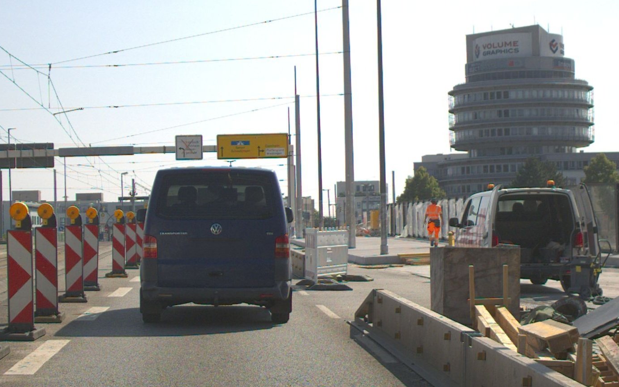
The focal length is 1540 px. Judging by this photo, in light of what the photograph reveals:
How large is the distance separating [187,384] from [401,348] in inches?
140

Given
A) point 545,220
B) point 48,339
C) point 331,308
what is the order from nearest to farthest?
1. point 48,339
2. point 331,308
3. point 545,220

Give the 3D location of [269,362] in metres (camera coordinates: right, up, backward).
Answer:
(-0.38, -1.58, -14.43)

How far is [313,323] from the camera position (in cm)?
1951

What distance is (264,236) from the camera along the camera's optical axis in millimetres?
18043

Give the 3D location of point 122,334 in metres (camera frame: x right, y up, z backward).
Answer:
(-2.11, -1.57, -17.28)

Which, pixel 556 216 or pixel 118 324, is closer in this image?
pixel 118 324

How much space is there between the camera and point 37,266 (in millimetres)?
16769

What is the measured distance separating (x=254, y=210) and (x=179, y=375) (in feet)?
15.7

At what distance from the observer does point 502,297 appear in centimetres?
1689

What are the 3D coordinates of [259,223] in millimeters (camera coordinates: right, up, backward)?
(-587, -348, -18031)

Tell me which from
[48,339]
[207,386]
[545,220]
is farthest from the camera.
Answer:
[545,220]

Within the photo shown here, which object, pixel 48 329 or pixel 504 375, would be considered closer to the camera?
pixel 504 375

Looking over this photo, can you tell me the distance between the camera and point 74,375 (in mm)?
13570

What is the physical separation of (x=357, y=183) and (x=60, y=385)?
4676 cm

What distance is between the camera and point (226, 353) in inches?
602

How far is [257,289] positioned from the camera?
18035mm

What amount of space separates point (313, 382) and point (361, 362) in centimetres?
168

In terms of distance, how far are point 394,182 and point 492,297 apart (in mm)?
30876

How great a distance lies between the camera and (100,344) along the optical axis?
1626cm

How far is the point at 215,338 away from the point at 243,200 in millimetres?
1858

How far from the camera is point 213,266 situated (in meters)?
17.9
